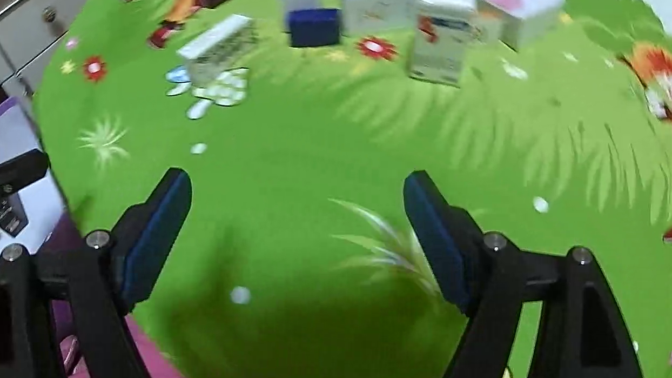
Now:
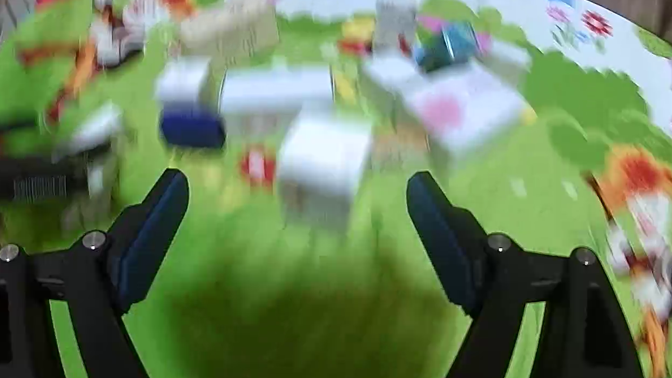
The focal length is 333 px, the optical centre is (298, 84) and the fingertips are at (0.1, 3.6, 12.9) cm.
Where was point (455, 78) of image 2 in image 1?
out of view
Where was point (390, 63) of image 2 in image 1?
out of view
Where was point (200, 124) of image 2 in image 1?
[323, 19]
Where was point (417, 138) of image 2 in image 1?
[494, 15]
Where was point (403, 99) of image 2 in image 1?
out of view
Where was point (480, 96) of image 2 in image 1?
out of view
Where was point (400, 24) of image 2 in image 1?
out of view
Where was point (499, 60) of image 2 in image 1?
out of view
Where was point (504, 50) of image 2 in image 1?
out of view
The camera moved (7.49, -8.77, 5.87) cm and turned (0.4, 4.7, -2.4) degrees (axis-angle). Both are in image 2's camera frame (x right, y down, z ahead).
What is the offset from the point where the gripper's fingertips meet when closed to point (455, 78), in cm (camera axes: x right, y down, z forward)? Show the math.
In image 1: out of view, so can't triangulate
Depth by eye ≈ 24.3 cm
Right of the camera ≈ 12.5 cm
Down from the camera ≈ -0.5 cm
From the fingertips = (right, down, depth) - fingertips = (12.5, -0.5, 24.3) - (0.1, 3.6, 12.9) = (12.4, -4.1, 11.4) cm
Would closing now pinch that exact spot? no
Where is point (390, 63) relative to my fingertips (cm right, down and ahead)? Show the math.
In image 1: out of view, so can't triangulate
Depth by eye ≈ 26.6 cm
Right of the camera ≈ 7.5 cm
Down from the camera ≈ -1.7 cm
From the fingertips = (right, down, depth) - fingertips = (7.5, -1.7, 26.6) - (0.1, 3.6, 12.9) = (7.4, -5.3, 13.7) cm
Would closing now pinch that exact spot? no
